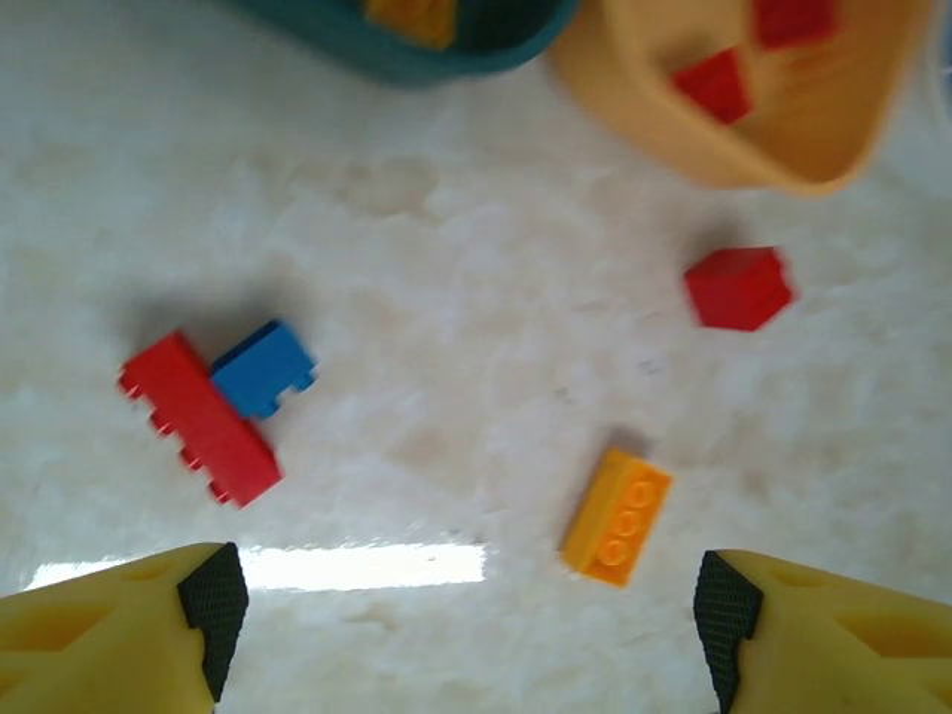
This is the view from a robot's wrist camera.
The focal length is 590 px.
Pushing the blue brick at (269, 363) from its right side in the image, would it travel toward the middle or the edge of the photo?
the edge
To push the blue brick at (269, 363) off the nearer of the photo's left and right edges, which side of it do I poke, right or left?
right
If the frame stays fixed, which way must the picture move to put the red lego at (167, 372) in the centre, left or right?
right
